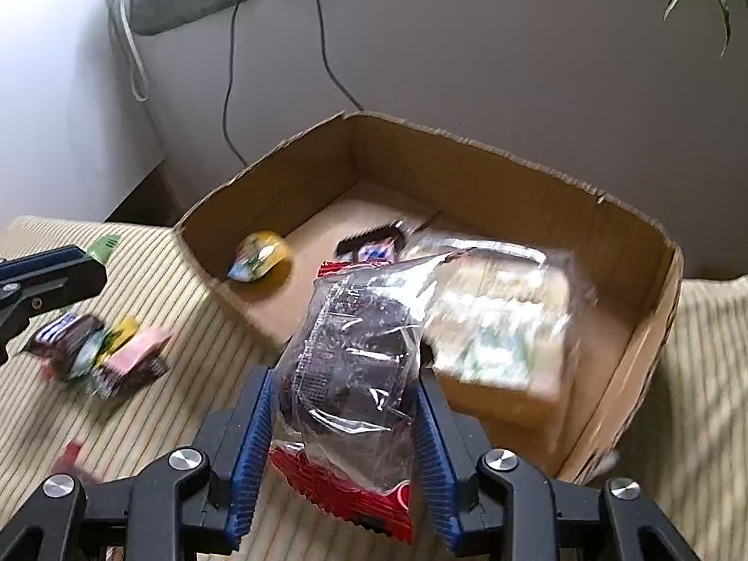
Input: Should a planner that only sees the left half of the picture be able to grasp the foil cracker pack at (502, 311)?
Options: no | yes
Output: no
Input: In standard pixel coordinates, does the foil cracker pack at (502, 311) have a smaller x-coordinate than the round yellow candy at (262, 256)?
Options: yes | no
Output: no
